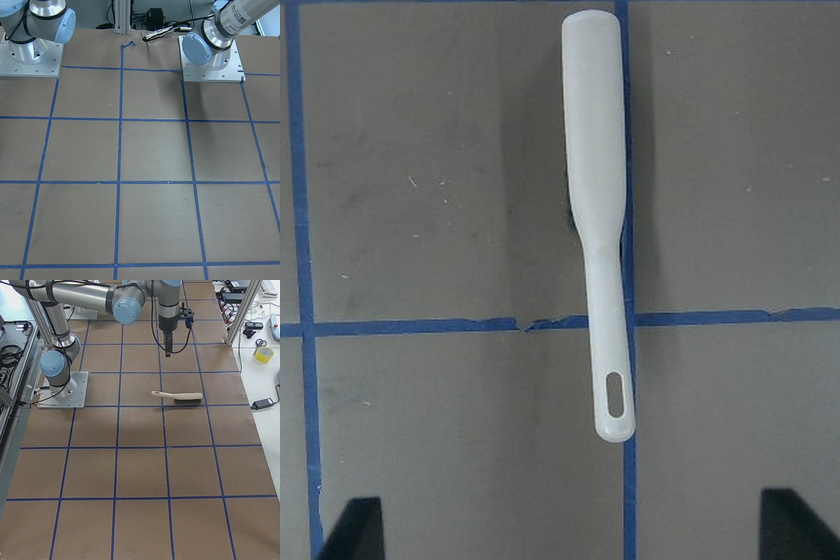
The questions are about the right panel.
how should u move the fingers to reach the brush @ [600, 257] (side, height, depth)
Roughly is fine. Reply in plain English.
I can touch the brush @ [600, 257] with my fingertips by moving 1 in to the right, 2 in up and 10 in forward.
